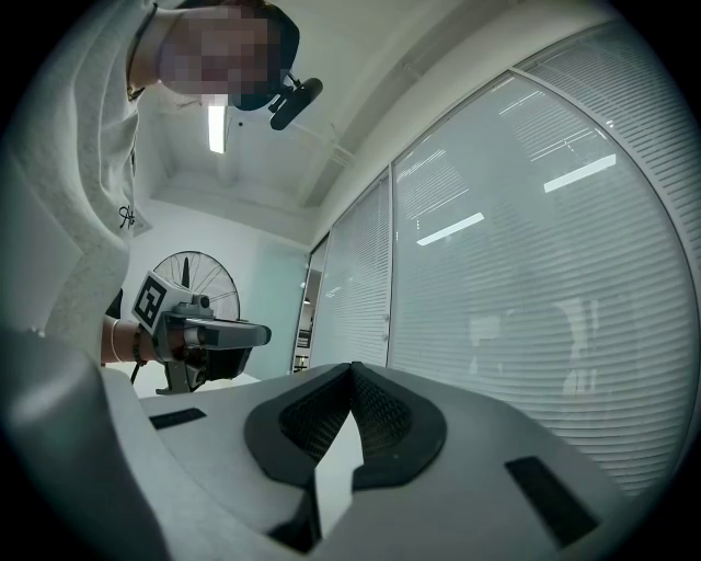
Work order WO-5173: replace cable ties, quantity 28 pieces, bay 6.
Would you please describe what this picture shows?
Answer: A fisheye view from a gripper shows a person in a light top holding a handheld device with a black-and-white marker, in a room with a fan and glass panels with blinds.
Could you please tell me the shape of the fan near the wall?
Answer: Round
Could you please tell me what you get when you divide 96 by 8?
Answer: Dividing 96 by 8 gives 12.
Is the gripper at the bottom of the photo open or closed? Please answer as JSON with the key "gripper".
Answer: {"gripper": "closed"}
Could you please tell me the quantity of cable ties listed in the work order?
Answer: 28 pieces
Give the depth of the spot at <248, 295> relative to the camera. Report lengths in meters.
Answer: It's about 2.1 m away.
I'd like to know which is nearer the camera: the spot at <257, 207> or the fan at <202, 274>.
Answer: The fan at <202, 274> is closest.
